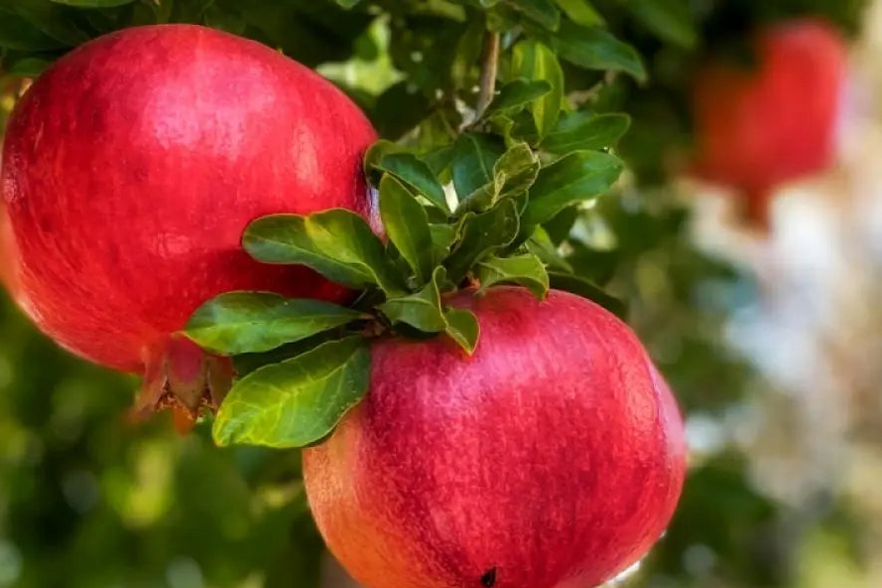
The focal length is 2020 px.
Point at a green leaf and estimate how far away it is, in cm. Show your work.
Pixel: (261, 322)
Edges: (186, 328), (360, 314)
Size in pixels = √((360 − 186)² + (328 − 314)²) = 175 px
Actual size ≈ 4.0 cm
Depth = focal length × actual size ÷ size in pixels = 2020 × 4.0 ÷ 175 = 46.2 cm
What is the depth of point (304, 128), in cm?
47.4
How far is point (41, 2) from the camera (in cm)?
52.4
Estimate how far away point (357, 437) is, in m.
0.472
